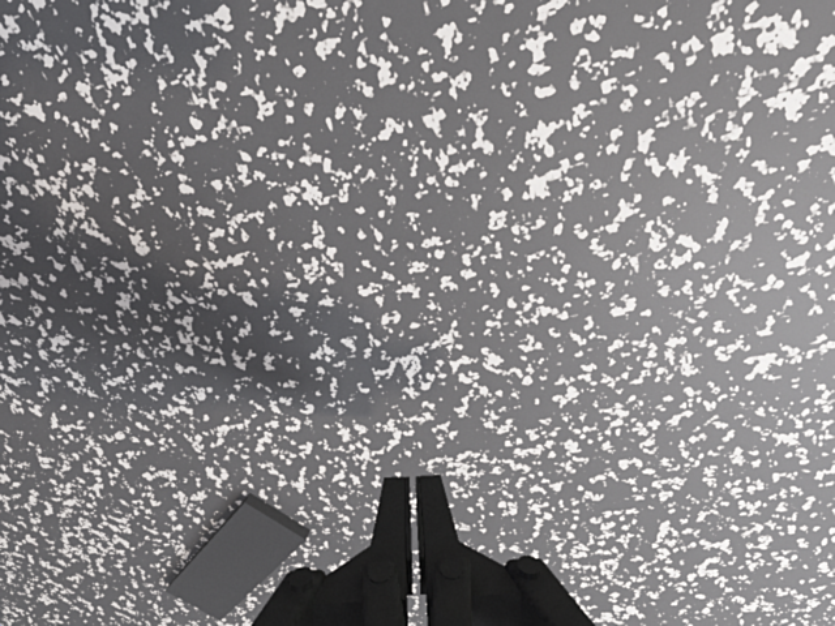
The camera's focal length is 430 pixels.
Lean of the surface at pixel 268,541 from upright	90 deg
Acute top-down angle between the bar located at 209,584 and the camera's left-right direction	51 deg
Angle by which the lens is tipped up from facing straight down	24 deg
